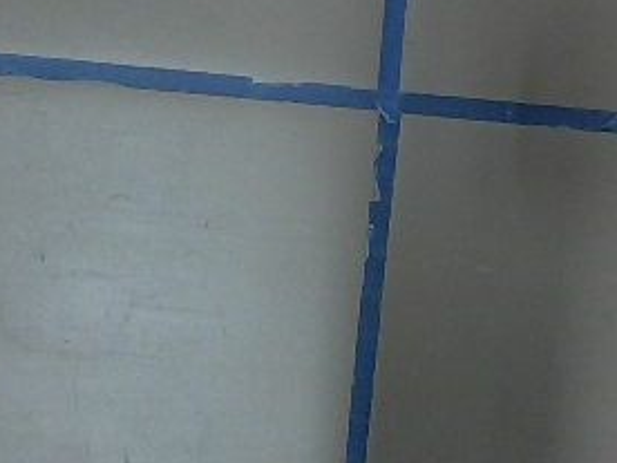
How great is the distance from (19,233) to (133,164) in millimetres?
61

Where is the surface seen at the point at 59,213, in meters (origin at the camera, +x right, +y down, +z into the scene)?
(-0.113, -0.009, 0.482)

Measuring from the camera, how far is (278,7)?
46.4 cm

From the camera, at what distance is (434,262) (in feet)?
1.578

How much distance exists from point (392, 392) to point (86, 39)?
8.47 inches

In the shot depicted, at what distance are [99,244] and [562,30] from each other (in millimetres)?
234

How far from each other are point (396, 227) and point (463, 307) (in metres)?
0.049

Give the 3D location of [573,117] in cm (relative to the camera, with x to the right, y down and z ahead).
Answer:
(12.2, -5.2, 46.8)

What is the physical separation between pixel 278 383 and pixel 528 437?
0.121m

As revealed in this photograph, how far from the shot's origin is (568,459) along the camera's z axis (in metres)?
0.495

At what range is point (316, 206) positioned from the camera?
1.569 ft

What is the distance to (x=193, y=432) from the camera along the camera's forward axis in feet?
1.633

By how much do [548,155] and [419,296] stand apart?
0.292 ft

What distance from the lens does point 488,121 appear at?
0.469 metres

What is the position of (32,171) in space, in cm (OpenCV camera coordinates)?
(-12.5, -2.8, 47.9)

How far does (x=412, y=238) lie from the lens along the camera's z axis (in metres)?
0.479

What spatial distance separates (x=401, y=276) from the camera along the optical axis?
0.482 m

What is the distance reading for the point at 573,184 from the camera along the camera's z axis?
0.473m
